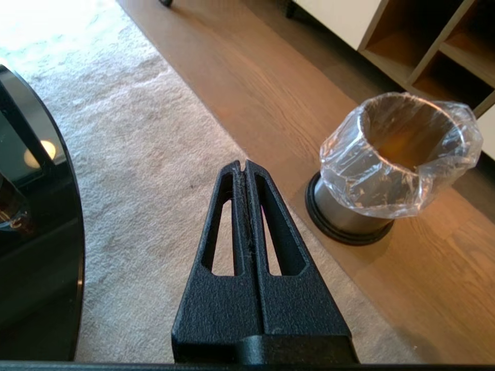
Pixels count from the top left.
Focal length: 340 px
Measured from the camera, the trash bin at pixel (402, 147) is 74.0 cm away.
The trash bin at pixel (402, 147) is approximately 21.9 cm in width.
